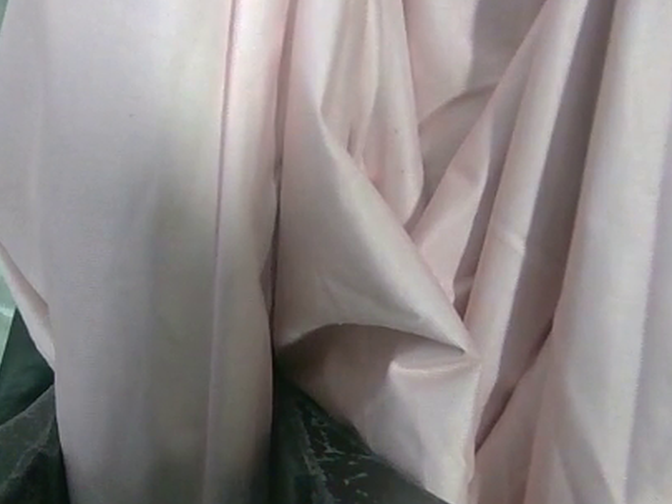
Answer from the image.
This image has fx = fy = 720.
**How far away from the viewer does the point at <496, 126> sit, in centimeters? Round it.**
14 cm.

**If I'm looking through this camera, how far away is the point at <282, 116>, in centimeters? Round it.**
11 cm.

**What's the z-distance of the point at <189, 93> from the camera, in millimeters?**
94 mm.

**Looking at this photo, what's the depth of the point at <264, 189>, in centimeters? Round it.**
11 cm.

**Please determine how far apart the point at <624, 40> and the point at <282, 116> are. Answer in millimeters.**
62 mm.

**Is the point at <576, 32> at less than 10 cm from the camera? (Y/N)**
N.

